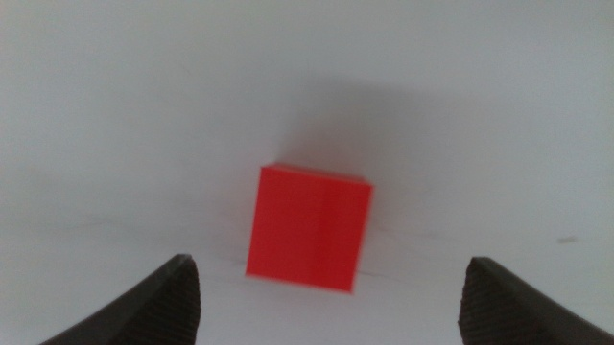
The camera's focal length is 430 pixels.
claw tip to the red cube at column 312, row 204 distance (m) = 0.06
